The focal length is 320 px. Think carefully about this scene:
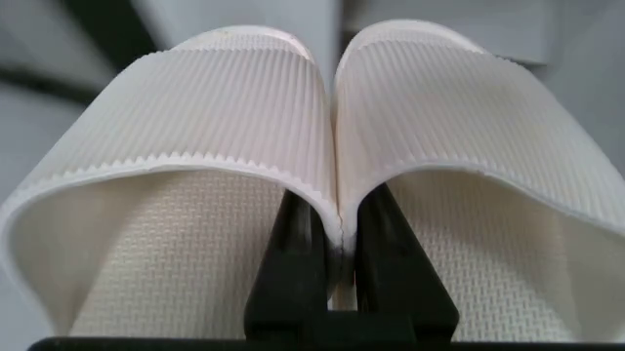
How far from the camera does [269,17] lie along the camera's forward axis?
1.192ft

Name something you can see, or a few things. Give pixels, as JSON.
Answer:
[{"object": "white slippers", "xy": [332, 127]}]
